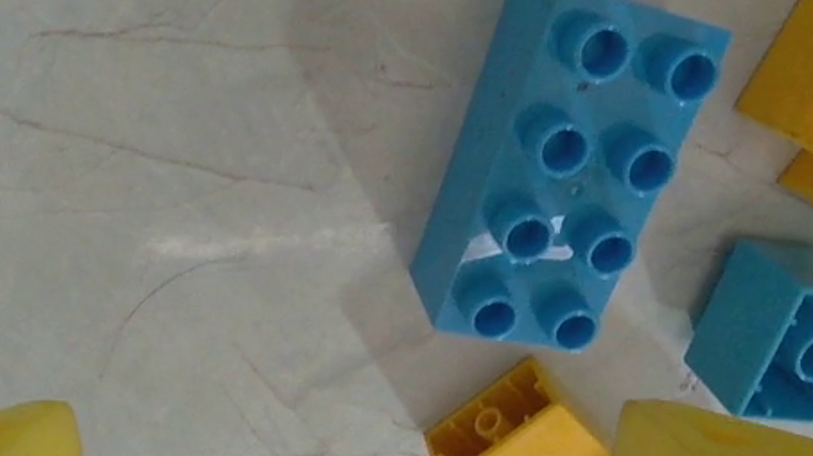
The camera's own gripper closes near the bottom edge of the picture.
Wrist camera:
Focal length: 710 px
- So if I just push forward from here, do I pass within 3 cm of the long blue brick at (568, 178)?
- Nope
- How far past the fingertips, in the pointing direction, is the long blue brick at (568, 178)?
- 3.7 cm
